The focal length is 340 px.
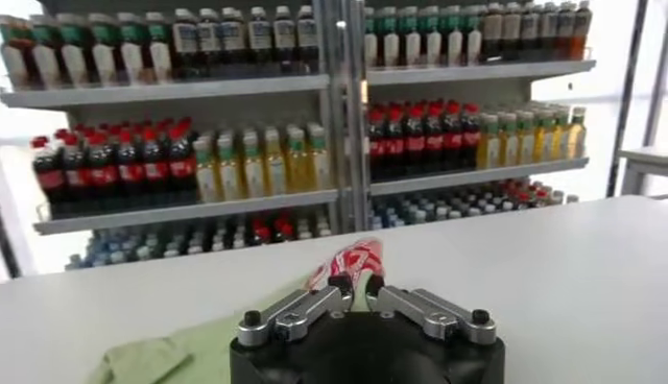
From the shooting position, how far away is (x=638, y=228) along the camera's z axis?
0.572m

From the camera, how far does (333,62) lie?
1.008m

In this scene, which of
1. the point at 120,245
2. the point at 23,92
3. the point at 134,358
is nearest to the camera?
the point at 134,358

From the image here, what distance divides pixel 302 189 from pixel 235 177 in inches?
8.45

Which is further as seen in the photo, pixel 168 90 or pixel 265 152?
pixel 265 152

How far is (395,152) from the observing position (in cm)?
116.0

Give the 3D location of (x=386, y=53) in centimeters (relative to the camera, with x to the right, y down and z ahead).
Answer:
(16.4, -44.7, 109.6)

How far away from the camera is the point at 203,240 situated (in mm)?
1182

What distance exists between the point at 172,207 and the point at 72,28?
547mm

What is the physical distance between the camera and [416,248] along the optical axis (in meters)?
0.542

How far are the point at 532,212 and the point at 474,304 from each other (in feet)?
1.131

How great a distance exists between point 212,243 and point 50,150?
54.0 centimetres

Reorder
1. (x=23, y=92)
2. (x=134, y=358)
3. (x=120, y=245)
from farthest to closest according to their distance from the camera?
1. (x=120, y=245)
2. (x=23, y=92)
3. (x=134, y=358)

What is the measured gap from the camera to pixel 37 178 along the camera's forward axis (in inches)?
38.12

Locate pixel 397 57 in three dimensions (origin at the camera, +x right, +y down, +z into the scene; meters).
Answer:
(0.203, -0.443, 1.121)

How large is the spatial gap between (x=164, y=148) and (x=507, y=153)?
1163 millimetres

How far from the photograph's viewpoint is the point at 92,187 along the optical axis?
0.996 m

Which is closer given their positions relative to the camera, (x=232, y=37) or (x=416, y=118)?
(x=232, y=37)

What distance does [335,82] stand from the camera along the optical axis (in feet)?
3.305

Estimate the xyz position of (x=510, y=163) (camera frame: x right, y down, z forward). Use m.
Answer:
(0.649, -0.110, 1.260)

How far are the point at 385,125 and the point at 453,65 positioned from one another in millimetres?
308

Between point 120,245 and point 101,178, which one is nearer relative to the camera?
point 101,178

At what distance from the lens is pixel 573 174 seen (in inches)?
79.42
